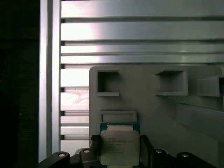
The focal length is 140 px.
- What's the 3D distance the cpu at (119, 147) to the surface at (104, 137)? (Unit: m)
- 0.019 m
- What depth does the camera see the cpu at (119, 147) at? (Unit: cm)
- 14.8 cm
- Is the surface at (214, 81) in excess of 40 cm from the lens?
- Nope
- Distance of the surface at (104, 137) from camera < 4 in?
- Nope
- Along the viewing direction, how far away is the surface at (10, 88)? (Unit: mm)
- 1077 mm
